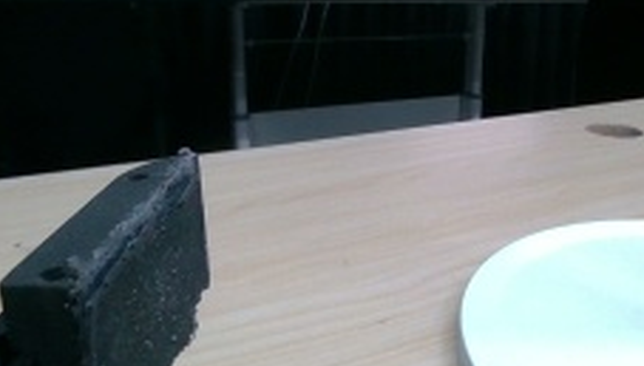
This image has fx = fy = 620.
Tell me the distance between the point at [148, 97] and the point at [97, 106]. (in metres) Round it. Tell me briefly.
distance from the point at [148, 97] to the point at [97, 106] is roughly 0.1 m
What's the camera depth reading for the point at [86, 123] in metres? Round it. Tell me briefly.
The camera is separated from the point at [86, 123] by 1.3 m.
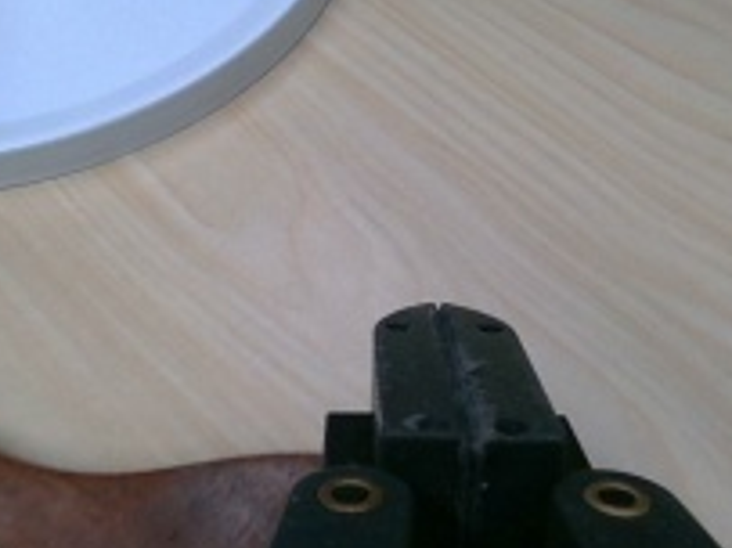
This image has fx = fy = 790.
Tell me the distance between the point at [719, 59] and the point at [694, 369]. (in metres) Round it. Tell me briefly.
distance from the point at [719, 59] to the point at [694, 369] is roughly 0.1 m
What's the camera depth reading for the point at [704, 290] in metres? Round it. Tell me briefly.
The camera is separated from the point at [704, 290] by 0.2 m.
